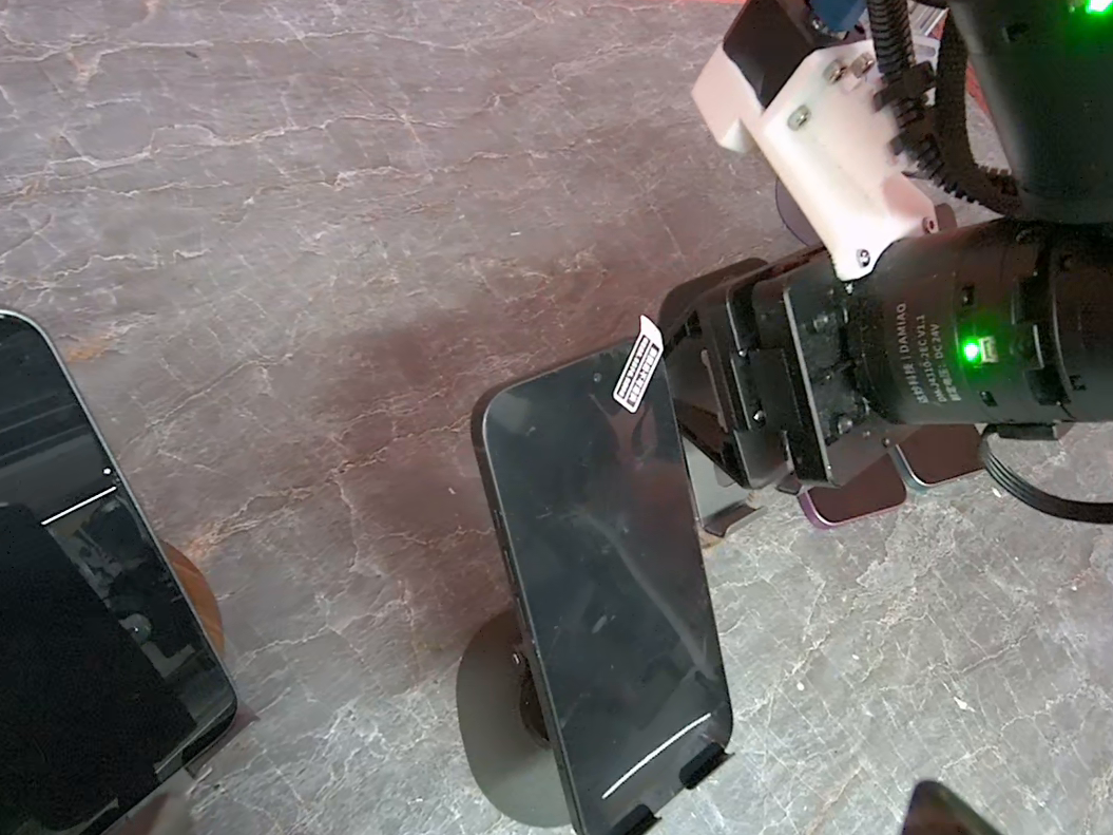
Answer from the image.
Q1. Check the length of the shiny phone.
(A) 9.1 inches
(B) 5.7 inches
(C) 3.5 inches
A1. (B) 5.7 inches

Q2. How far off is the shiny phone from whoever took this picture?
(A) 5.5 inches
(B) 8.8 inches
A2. (B) 8.8 inches

